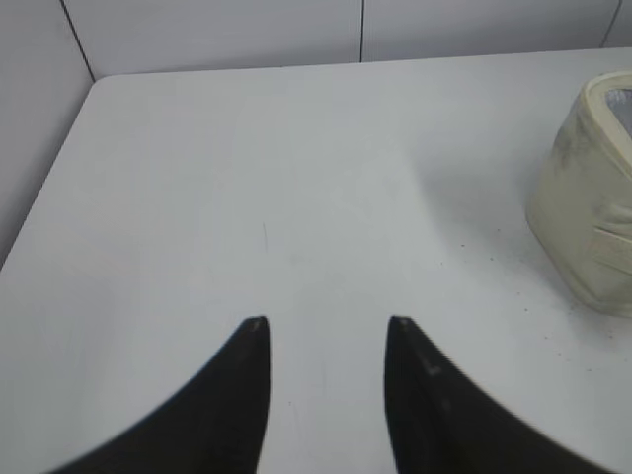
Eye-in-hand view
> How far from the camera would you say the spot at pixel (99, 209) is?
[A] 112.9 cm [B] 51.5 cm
B
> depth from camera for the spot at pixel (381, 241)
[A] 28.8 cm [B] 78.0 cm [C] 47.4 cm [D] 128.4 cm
C
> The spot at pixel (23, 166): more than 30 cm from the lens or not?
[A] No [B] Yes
B
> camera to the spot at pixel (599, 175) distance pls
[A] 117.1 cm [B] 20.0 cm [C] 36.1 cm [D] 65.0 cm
C
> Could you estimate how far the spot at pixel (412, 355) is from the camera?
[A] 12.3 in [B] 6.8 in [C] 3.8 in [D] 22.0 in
C
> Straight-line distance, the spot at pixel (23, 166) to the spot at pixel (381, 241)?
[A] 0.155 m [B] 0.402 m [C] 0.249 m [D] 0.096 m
B
